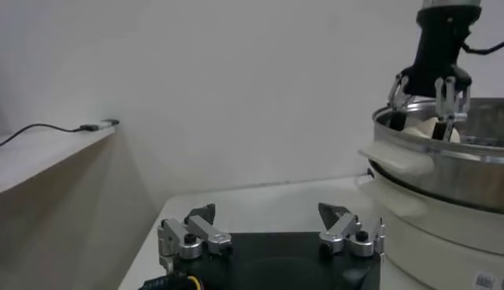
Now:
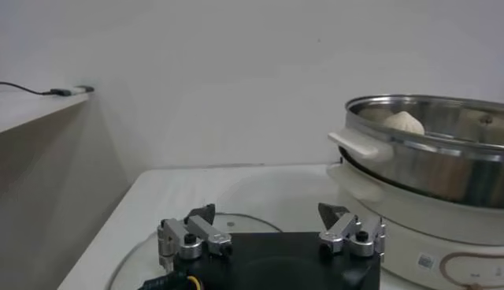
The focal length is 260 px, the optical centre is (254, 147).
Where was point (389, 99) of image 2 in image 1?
[417, 106]
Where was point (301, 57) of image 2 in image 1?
[318, 71]
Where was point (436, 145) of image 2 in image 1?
[478, 153]
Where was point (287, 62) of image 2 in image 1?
[305, 77]
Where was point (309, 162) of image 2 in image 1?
[335, 176]
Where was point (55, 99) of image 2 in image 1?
[84, 135]
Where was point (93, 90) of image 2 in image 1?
[118, 122]
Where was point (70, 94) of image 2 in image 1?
[98, 128]
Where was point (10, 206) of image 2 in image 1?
[47, 239]
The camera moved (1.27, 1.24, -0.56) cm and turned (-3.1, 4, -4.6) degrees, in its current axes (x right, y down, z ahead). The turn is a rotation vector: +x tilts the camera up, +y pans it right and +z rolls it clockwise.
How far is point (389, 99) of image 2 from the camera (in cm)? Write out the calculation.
Match in image 1: (417, 106)
Lens distortion: small
Corrected for the turn = (417, 106) rotated by (3.1, -4, 4.6) degrees = (397, 106)
Disparity in x = 397 - 389 = 8 px, too small to triangulate
Depth: about 50.5 cm
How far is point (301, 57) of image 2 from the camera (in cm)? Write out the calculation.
Match in image 1: (318, 71)
Lens distortion: small
Corrected for the turn = (318, 71) rotated by (3.1, -4, 4.6) degrees = (306, 61)
Disparity in x = 306 - 301 = 5 px, too small to triangulate
Depth: about 62.2 cm
